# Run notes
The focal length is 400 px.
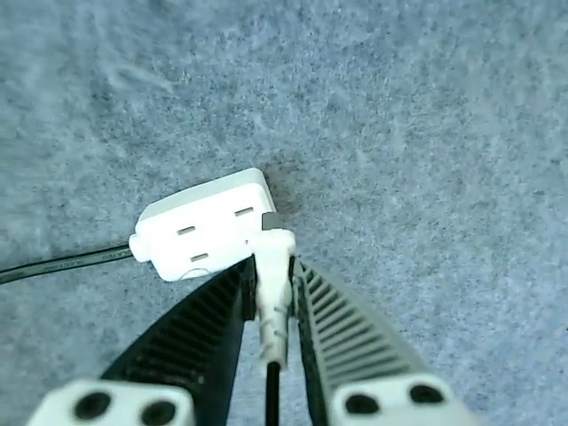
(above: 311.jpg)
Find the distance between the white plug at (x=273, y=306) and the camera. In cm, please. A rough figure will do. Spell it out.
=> Twelve centimetres
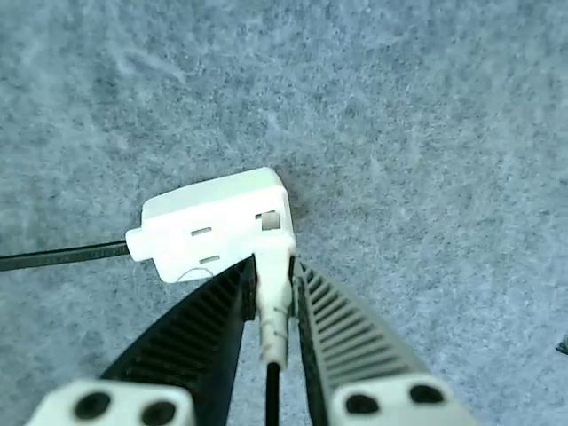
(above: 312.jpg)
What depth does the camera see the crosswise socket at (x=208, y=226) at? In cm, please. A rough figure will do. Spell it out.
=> Thirteen centimetres
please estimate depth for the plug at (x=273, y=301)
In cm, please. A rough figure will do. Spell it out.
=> Twelve centimetres
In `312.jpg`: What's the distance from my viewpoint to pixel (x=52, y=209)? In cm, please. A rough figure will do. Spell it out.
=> Fourteen centimetres
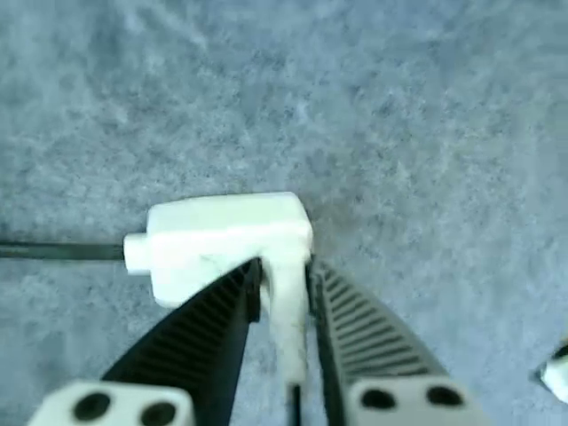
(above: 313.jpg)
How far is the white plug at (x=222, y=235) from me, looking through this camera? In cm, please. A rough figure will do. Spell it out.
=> Thirteen centimetres
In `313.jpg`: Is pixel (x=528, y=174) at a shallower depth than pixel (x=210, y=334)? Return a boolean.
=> False
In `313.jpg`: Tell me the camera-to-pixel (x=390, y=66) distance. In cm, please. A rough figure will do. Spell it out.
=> Thirteen centimetres
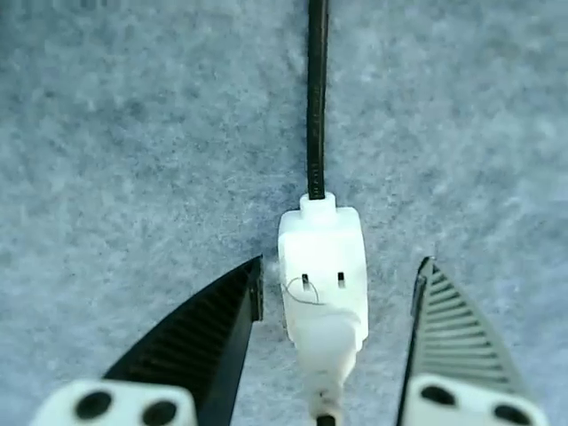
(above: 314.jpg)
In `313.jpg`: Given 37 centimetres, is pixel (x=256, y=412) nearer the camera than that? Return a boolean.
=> True
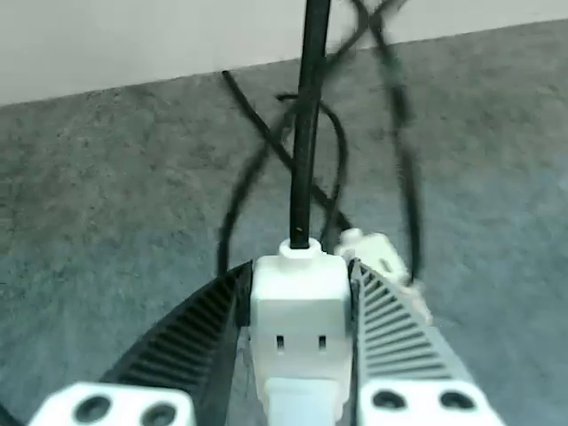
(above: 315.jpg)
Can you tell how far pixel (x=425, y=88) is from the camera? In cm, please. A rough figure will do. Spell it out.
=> Twenty-five centimetres
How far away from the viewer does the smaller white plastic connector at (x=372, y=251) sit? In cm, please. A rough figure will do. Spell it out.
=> Twenty centimetres
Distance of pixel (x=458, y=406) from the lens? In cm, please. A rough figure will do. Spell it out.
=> Seven centimetres
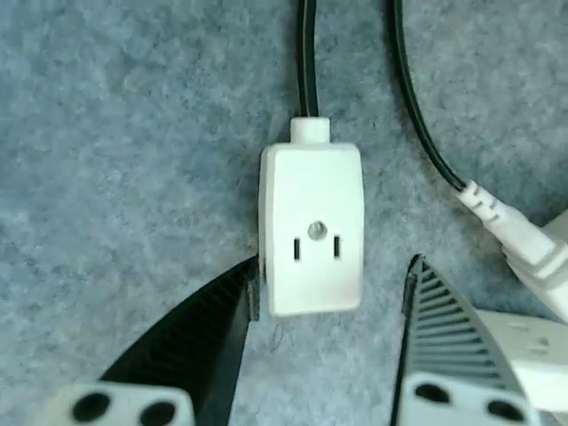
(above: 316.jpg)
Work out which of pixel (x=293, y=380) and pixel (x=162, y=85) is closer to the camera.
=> Pixel (x=162, y=85)
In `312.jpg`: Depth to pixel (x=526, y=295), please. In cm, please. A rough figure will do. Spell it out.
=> Nineteen centimetres
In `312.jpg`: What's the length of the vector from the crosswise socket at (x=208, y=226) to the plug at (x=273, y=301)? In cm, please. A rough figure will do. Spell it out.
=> Three centimetres
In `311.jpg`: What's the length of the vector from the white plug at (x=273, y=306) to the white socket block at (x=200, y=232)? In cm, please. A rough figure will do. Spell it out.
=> Four centimetres
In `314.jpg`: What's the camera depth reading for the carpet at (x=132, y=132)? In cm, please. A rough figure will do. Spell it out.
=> Thirteen centimetres
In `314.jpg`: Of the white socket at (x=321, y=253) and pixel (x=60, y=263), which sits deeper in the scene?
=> Pixel (x=60, y=263)
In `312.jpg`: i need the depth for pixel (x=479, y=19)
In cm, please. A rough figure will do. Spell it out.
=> Thirteen centimetres
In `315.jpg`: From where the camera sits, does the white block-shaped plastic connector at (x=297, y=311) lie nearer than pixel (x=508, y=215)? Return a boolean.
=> True
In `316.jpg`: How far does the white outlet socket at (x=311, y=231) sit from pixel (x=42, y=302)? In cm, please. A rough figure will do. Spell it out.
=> Nine centimetres
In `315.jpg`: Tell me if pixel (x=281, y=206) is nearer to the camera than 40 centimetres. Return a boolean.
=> True
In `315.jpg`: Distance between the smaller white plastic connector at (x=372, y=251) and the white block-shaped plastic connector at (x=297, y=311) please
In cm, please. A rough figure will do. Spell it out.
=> Nine centimetres
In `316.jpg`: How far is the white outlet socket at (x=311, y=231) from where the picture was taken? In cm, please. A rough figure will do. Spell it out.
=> Twelve centimetres
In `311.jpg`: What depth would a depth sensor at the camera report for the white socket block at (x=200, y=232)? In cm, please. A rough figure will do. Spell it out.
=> Fourteen centimetres
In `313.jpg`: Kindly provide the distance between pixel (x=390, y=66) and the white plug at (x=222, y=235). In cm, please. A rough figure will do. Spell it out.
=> Eight centimetres
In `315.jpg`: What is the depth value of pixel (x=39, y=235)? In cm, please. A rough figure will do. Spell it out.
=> Twenty-three centimetres
